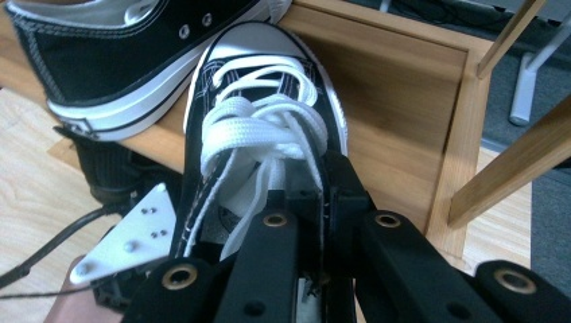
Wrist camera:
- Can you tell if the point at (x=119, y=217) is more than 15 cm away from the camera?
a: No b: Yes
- b
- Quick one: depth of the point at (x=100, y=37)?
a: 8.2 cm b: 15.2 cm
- b
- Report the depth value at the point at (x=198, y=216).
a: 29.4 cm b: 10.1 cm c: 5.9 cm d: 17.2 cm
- b
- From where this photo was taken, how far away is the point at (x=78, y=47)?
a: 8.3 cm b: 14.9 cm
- b
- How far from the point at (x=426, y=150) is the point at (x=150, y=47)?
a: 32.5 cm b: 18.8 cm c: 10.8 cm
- b
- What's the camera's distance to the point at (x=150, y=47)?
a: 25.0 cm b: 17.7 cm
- b
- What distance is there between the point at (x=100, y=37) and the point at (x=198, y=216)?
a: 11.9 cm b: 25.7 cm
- a
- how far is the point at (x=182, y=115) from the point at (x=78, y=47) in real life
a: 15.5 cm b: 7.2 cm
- b
